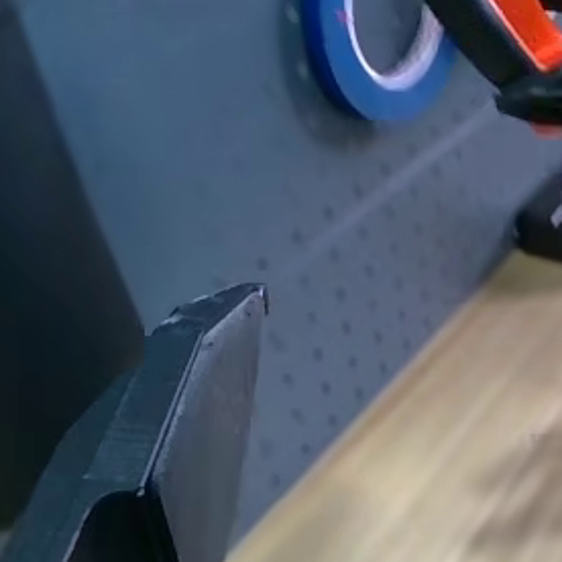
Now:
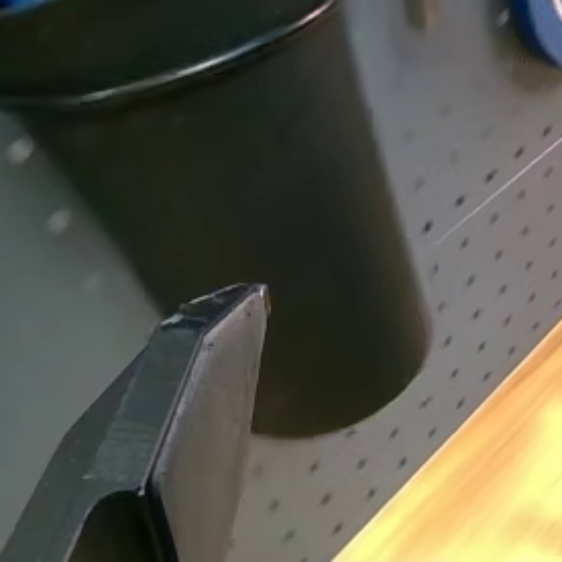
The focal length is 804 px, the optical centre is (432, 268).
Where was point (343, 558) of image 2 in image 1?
out of view
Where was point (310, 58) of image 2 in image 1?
out of view
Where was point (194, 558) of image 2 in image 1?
on the gripper
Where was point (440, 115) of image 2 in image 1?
[233, 167]
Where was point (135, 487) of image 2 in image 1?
on the gripper
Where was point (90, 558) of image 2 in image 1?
on the gripper
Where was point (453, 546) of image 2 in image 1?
out of view
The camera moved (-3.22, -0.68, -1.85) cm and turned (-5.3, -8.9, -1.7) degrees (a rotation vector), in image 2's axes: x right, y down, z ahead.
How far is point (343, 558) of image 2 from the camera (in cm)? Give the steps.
Same point in image 1: out of view, so can't triangulate
Depth by eye ≈ 40.0 cm
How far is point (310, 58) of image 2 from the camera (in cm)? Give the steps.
Same point in image 1: out of view, so can't triangulate
Depth by eye ≈ 15.6 cm
